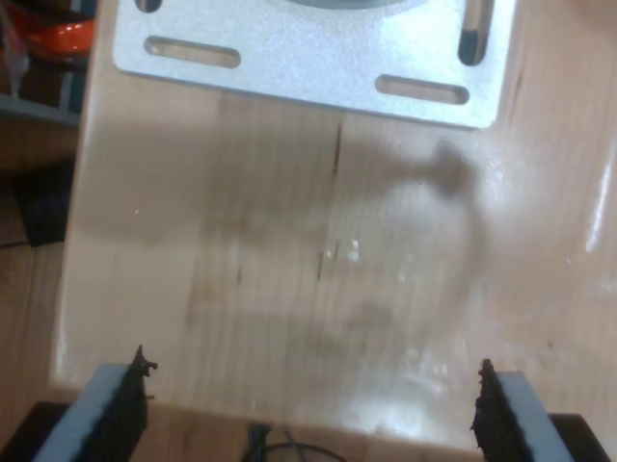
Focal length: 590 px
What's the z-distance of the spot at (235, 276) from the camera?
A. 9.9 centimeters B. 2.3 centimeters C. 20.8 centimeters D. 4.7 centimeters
C
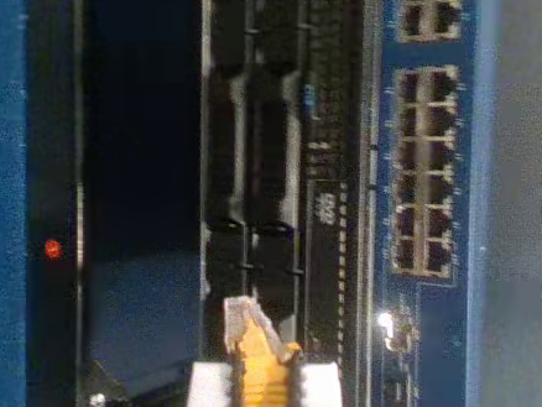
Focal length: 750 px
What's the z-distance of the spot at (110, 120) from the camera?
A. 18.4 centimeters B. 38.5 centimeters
B
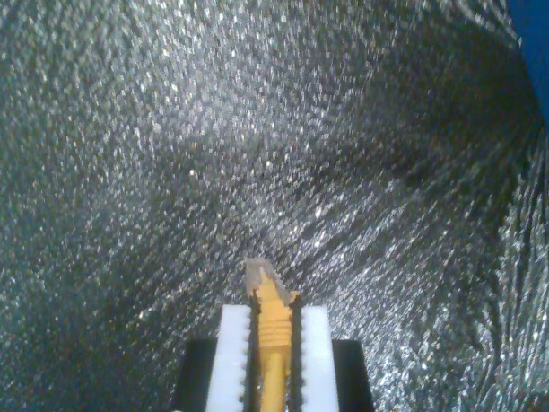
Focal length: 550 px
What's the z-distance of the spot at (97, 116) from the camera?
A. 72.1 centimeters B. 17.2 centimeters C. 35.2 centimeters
C
